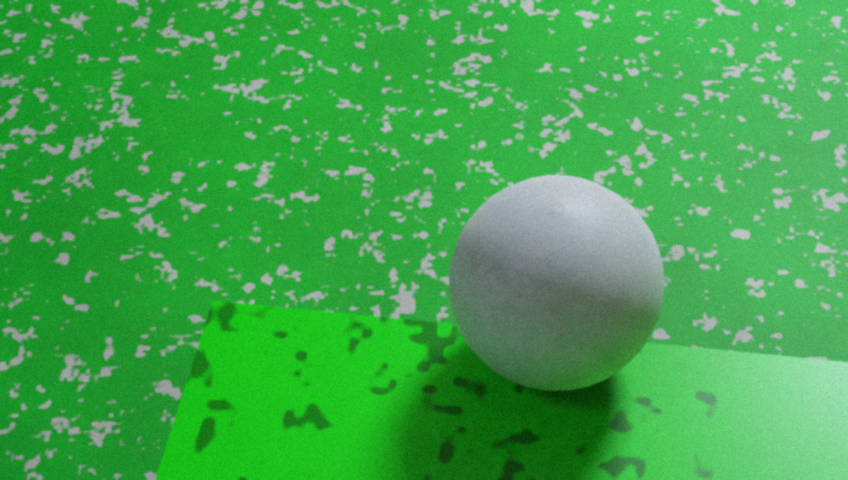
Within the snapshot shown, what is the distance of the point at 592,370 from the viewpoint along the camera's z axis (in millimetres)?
336

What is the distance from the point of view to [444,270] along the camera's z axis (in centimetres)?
38.5

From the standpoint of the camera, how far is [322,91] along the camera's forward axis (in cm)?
43.1

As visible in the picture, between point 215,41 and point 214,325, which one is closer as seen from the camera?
point 214,325

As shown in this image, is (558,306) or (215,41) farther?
(215,41)

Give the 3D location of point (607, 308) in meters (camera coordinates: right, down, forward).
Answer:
(0.038, 0.014, 0.329)

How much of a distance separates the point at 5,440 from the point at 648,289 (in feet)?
0.476

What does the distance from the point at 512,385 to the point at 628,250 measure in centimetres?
4.7

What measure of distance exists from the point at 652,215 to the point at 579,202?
0.217 feet

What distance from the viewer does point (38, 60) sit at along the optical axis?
1.455 feet

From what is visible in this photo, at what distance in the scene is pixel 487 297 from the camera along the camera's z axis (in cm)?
33.3

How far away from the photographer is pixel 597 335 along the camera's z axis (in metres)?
0.330

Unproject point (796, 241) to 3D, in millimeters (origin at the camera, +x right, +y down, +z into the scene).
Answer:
(90, 0, 389)

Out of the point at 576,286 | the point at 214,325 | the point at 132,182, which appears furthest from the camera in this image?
the point at 132,182

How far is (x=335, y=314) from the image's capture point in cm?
37.7

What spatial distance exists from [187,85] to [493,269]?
138mm

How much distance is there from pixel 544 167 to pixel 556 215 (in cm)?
7.8

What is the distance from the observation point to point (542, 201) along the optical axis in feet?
1.099

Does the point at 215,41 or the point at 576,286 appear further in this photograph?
the point at 215,41

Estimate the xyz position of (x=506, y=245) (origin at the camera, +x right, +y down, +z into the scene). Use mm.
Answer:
(17, 1, 331)

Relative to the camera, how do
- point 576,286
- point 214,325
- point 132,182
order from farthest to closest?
1. point 132,182
2. point 214,325
3. point 576,286

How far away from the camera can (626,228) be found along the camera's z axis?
335mm
